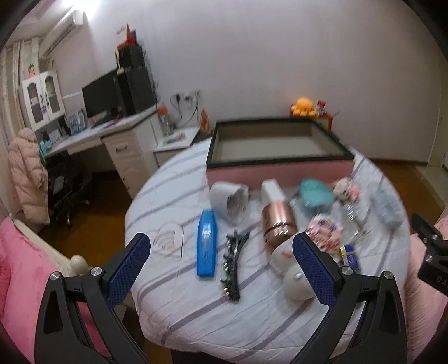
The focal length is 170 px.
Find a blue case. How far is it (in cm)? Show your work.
Location: (206, 243)
Edges: (196, 243), (217, 243)
Apparent size = 217 - 196 = 21 px
True size ≈ 2.6 cm
Distance from the camera = focal length · true size / apparent size = 170 · 2.6 / 21 = 21.0 cm
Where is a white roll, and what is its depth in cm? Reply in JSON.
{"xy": [229, 200], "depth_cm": 24.8}
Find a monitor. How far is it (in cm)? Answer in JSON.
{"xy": [100, 96], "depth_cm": 117.2}
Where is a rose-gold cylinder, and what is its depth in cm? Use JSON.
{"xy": [278, 222], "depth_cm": 19.2}
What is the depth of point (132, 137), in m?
1.02
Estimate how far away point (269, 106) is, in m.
1.31
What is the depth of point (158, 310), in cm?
15.3
